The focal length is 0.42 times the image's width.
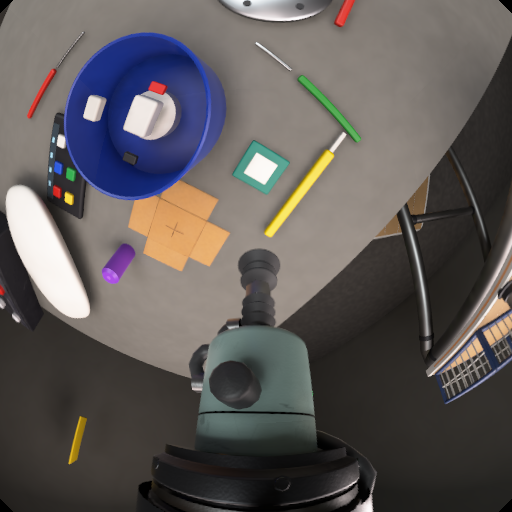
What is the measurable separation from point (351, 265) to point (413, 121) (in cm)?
127.8

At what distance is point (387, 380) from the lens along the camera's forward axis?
56.23 inches

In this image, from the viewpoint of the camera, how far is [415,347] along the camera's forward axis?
4.437ft

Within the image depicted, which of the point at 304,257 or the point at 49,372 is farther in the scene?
the point at 49,372

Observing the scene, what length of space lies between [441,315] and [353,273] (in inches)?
36.71

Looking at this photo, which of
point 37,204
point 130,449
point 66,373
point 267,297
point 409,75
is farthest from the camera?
point 66,373

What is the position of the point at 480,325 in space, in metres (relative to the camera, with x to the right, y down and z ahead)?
(0.516, 0.160, 0.271)

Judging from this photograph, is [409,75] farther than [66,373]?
No

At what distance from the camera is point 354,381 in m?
1.736

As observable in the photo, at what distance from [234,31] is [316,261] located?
457 millimetres

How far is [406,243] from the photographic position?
23.04 inches

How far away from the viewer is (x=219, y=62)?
8.61 inches

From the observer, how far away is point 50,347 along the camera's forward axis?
130.1cm

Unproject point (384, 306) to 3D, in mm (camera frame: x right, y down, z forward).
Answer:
(1220, 480, 1726)

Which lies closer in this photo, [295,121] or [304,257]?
[295,121]

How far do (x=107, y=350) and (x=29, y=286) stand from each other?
1.616 meters

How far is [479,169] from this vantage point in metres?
0.854

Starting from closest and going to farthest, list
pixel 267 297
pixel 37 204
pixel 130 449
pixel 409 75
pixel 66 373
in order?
pixel 267 297, pixel 409 75, pixel 37 204, pixel 130 449, pixel 66 373

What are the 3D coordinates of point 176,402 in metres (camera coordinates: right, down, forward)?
(-0.844, 1.554, 1.773)

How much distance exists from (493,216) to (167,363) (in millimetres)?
2607

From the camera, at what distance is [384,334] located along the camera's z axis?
1.718 meters

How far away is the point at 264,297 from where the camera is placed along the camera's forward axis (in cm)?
9.7

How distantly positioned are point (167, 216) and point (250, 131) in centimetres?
21.7
